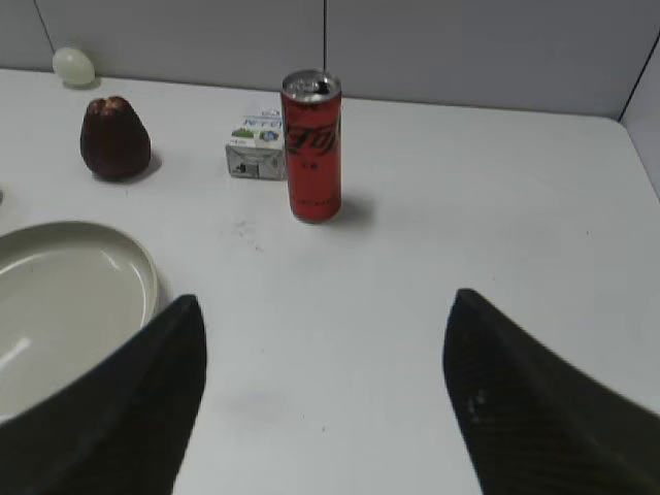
Input: What distance is the surface at (543, 474) from the camera at (cm)?
Output: 7.4 centimetres
Input: How far is the surface at (463, 175) from where the picture was taken (cm)?
Output: 58.4 centimetres
Input: Depth of the surface at (329, 215) from the viewer (cm)?
Output: 52.9 centimetres
Input: Guess how far the surface at (496, 180) is from the lens. (Unit: cm)
Output: 57.8 centimetres
Input: i need the depth for the surface at (11, 81)
(Unit: cm)
Output: 74.5 centimetres
Input: Distance of the surface at (543, 474) relative to the surface at (371, 356) (cm)?
Output: 34.7 centimetres
